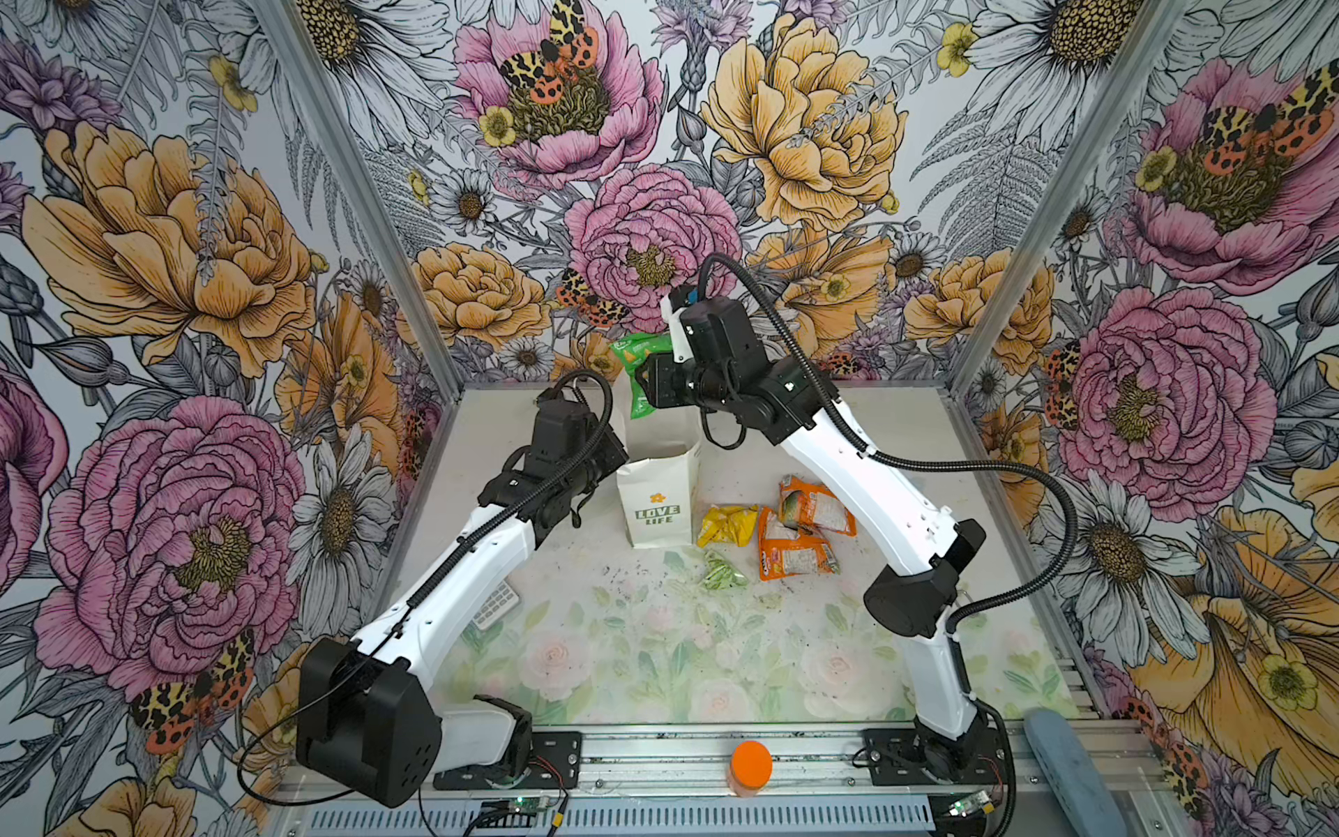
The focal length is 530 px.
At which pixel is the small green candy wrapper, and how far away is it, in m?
(718, 573), 0.893 m
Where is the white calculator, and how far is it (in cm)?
(505, 598), 89.6 cm
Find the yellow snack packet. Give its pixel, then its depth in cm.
(721, 524), 89.5 cm
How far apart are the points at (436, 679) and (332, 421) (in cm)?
58.1
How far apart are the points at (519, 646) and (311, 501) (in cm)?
38.7
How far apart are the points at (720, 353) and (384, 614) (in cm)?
39.0
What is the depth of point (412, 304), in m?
1.068
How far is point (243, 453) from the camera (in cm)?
68.2
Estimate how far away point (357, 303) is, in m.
0.915
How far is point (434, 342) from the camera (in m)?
1.145
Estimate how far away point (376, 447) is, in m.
0.977
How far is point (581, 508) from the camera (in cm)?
71.8
